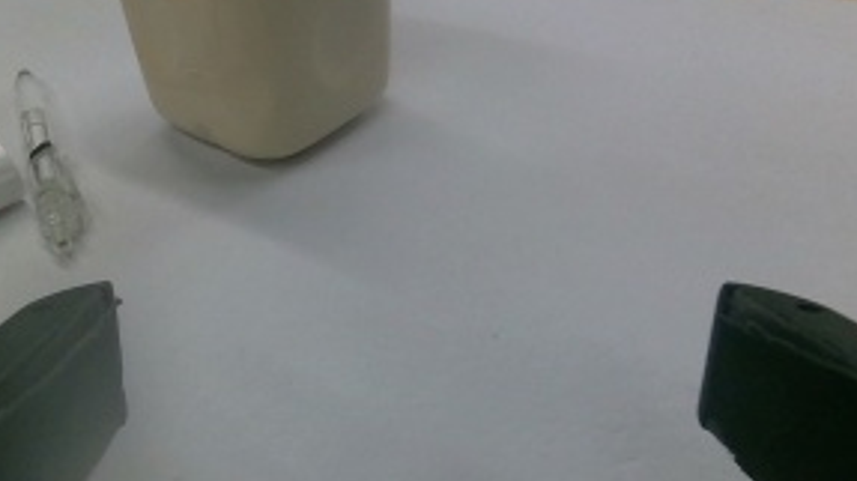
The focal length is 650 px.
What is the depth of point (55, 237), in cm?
21.5
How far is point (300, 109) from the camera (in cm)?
22.8
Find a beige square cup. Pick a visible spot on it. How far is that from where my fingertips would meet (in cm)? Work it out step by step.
Where the fingertips would meet: pixel (402, 303), depth: about 11.2 cm
Beige square cup: pixel (249, 19), depth: about 20.1 cm
Ahead = object depth - fingertip depth = 20.1 - 11.2 = 8.9 cm
Right of the fingertips: about -4.0 cm
Down from the fingertips: about -8.3 cm
Total distance = sqrt(ahead^2 + right^2 + down^2) = sqrt(8.9^2 + (-4.0)^2 + (-8.3)^2) = 12.8 cm
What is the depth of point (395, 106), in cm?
27.3
